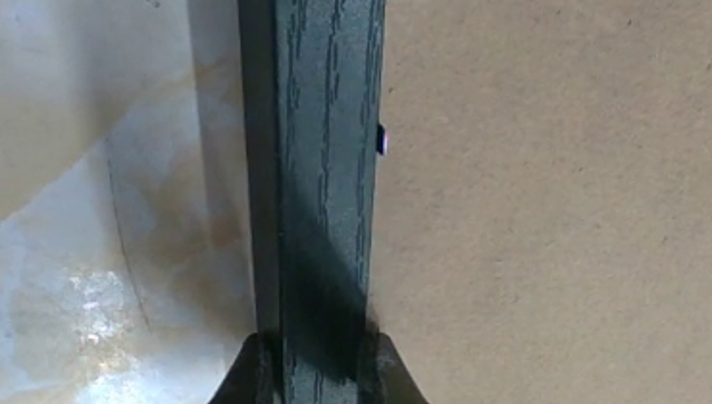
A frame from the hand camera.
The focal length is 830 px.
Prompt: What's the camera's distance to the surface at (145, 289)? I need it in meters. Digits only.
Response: 0.134

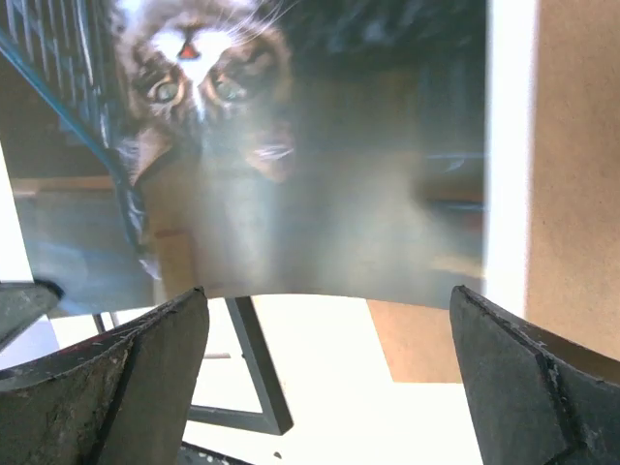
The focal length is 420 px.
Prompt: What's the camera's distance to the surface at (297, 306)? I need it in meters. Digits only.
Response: 0.309

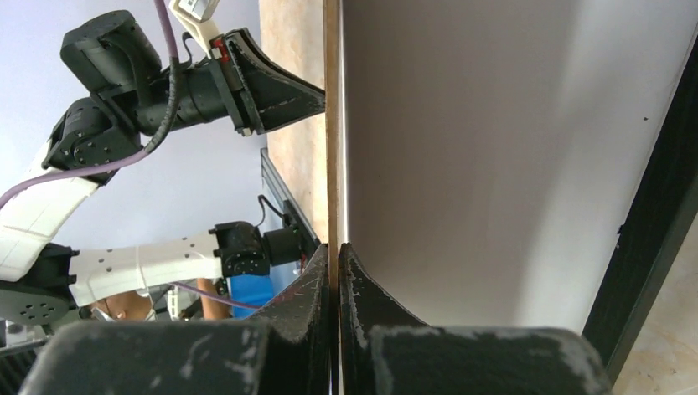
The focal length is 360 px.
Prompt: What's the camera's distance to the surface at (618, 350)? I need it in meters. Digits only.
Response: 0.165

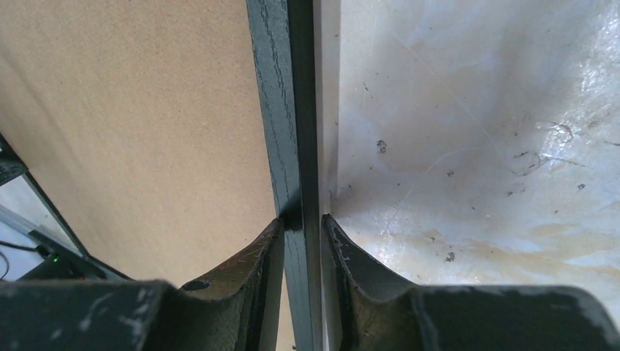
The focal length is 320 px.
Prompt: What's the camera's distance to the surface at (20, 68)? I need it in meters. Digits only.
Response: 0.208

